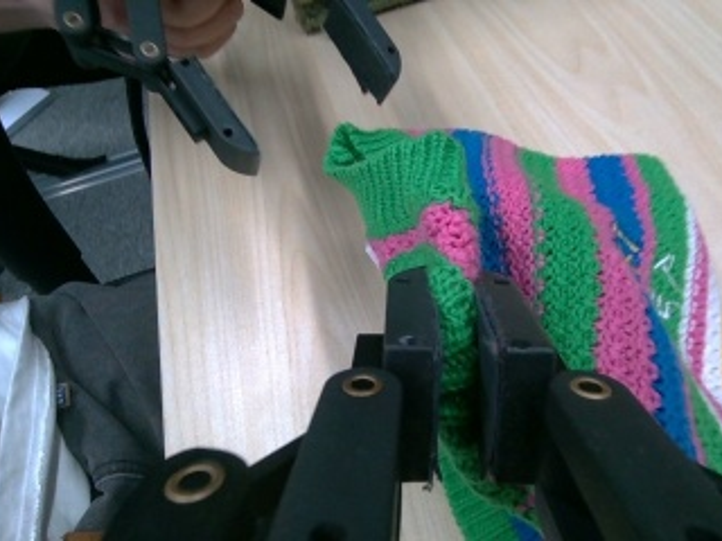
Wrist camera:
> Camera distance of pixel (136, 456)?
I'd say 296 millimetres.
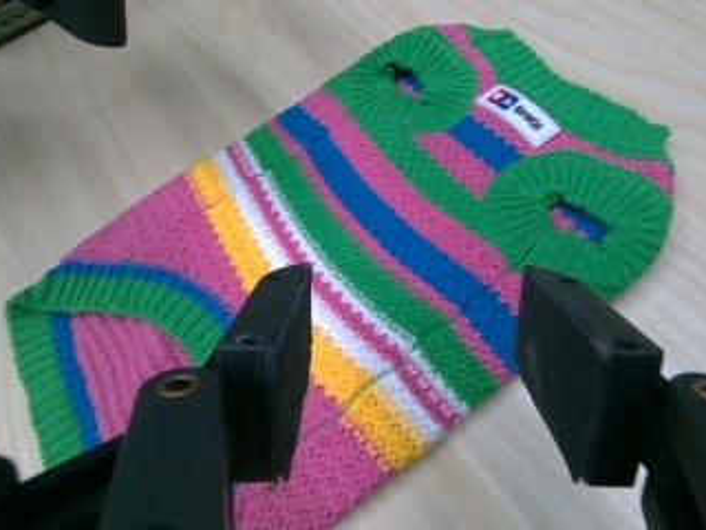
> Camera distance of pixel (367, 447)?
I'd say 159 millimetres.
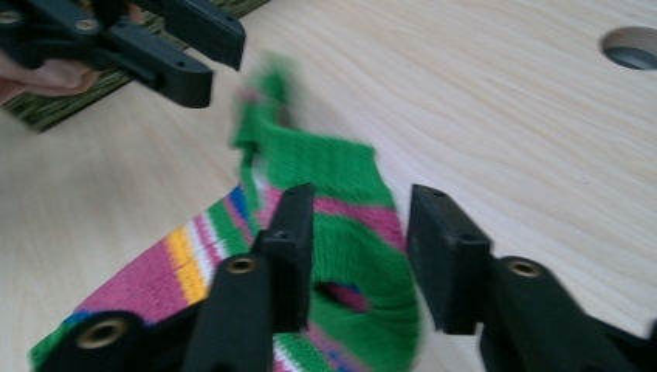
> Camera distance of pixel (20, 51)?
I'd say 135 millimetres.
